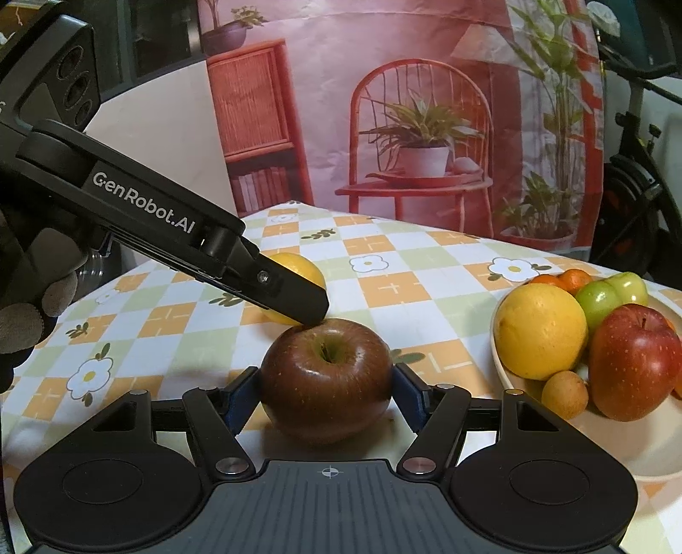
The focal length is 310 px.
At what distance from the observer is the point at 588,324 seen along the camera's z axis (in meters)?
0.149

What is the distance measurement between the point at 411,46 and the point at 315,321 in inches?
33.12

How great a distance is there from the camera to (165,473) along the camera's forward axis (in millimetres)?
50

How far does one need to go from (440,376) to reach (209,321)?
0.666 feet

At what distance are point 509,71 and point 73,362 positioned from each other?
1.123 m

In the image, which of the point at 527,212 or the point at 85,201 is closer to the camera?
the point at 85,201

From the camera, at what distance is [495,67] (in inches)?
24.44

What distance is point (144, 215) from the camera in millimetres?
76

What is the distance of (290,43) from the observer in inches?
23.75

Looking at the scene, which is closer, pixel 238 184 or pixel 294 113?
pixel 294 113

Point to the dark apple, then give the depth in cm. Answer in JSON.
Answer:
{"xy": [326, 379], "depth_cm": 11.5}

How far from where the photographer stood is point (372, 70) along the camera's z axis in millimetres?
649

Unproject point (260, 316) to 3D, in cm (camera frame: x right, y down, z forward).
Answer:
(-5.7, 1.6, 27.6)

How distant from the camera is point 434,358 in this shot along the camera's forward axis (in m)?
0.202

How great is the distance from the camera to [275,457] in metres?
0.153

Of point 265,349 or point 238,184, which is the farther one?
point 238,184

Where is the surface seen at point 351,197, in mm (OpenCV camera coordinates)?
(70, -272, 832)

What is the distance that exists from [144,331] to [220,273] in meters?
0.240
